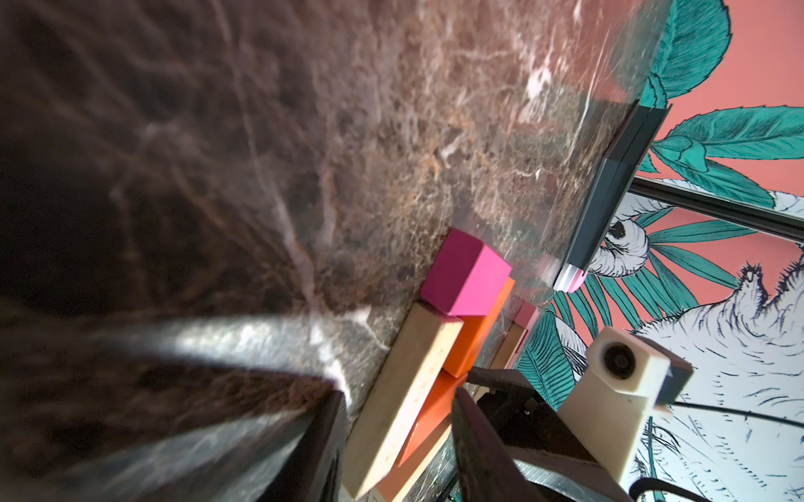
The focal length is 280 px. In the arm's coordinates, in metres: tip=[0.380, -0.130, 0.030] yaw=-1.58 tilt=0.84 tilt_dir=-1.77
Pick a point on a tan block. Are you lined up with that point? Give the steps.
Tan block: pixel (404, 391)
Where the gripper would land, going straight down: (363, 372)
Error right in the picture ≈ 0.009 m
Error up in the picture ≈ -0.009 m
Picture right, in the arm's axes = (cos(yaw), sin(yaw)) = (cos(-1.58), sin(-1.58)) = (-0.009, -1.000)
Picture up, in the arm's axes = (-sin(yaw), cos(yaw)) = (1.000, -0.009)
Move = error right × picture right + error up × picture up = 0.009 × (-0.009, -1.000) + (-0.009) × (1.000, -0.009) = (-0.009, -0.009) m
Goal = tip + move = (0.380, -0.130) + (-0.009, -0.009) = (0.371, -0.139) m
Length of the move = √((-0.009)² + (-0.009)²) = 0.013 m
Lined up (within 0.02 m)? 0.013 < 0.02, so yes
